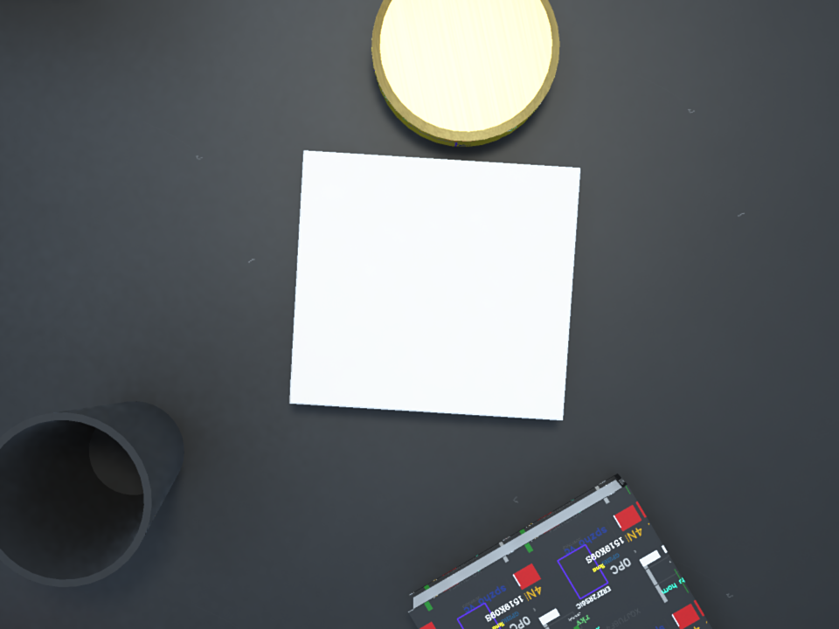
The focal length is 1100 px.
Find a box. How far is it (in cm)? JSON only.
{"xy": [433, 285], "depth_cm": 50.5}
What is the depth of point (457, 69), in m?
0.495
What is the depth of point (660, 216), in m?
0.533
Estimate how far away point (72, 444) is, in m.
0.512
